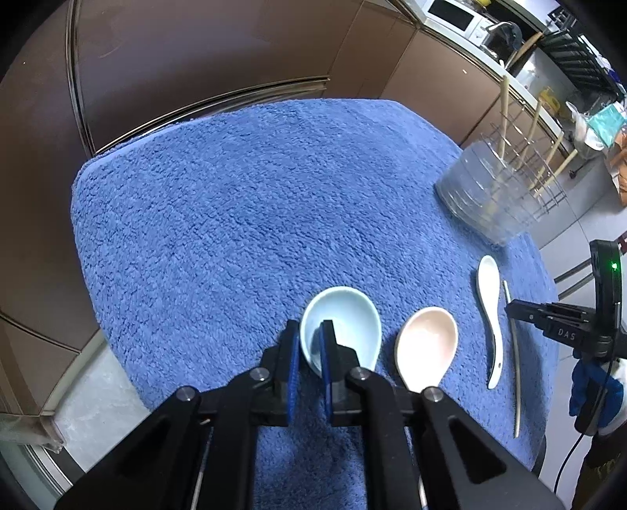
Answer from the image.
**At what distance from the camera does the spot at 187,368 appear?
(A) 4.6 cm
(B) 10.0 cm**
B

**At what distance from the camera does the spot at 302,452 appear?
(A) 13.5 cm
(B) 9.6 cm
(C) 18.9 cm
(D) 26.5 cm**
B

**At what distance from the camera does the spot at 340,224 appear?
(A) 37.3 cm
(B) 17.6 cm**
B

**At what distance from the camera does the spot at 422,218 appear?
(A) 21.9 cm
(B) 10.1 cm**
A

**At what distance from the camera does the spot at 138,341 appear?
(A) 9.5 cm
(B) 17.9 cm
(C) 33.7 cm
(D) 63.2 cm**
A

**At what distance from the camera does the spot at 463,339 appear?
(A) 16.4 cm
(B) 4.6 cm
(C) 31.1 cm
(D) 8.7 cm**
A

